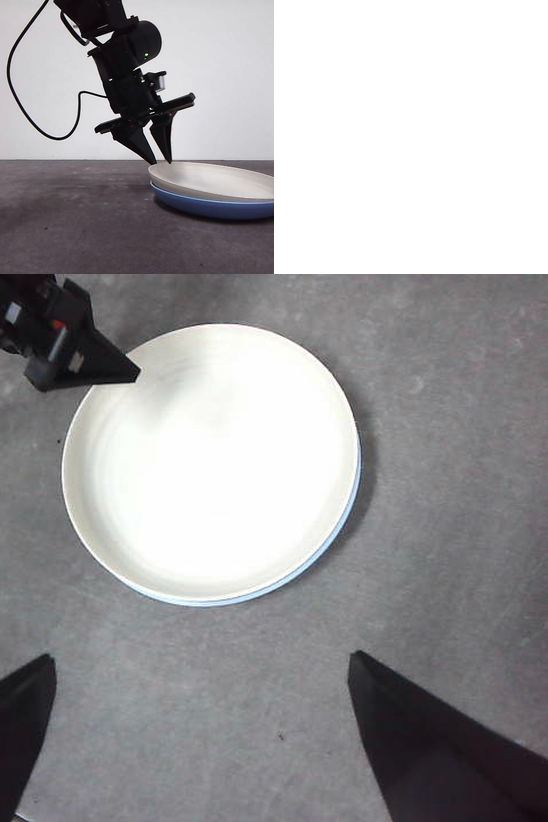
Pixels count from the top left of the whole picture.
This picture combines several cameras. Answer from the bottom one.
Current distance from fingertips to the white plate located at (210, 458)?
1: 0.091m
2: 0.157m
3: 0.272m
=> 3
